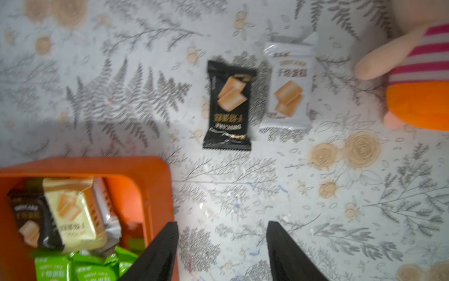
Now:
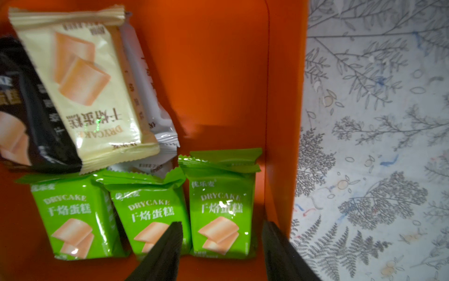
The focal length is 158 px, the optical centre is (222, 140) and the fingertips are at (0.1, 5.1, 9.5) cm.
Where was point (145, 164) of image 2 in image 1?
[99, 248]
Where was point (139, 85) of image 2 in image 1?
[99, 207]
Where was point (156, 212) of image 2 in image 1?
[100, 279]
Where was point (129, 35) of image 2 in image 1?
[98, 183]
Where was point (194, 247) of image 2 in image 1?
out of view
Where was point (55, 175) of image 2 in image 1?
[49, 252]
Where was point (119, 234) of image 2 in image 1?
out of view
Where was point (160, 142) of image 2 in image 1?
[110, 234]
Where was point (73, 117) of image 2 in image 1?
[63, 226]
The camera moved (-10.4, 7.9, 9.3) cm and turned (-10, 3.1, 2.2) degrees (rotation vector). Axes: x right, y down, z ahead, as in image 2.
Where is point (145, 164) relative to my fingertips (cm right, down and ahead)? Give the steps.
In image 1: (99, 248)
Lens distortion: small, but non-square pixels can throw off triangulation
Depth by eye ≈ 11.0 cm
Right of the camera = (x - centre x) × depth / focal length = (145 - 222) × 11.0 / 158 = -5.4 cm
Down from the camera = (y - centre y) × depth / focal length = (164 - 140) × 11.0 / 158 = 1.7 cm
Offset = (right, down, depth) - fingertips = (-5.4, 1.7, 11.0) - (0.1, 5.1, 9.5) = (-5.5, -3.4, 1.5) cm
Between the fingers? no
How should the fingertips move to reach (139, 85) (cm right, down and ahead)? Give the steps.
In image 1: (99, 207)
Lens distortion: small, but non-square pixels can throw off triangulation
Depth by eye ≈ 9.8 cm
Right of the camera ≈ -5.1 cm
Down from the camera ≈ -3.2 cm
Offset = (right, down, depth) - fingertips = (-5.1, -3.2, 9.8) - (0.1, 5.1, 9.5) = (-5.2, -8.3, 0.3) cm
Between the fingers? no
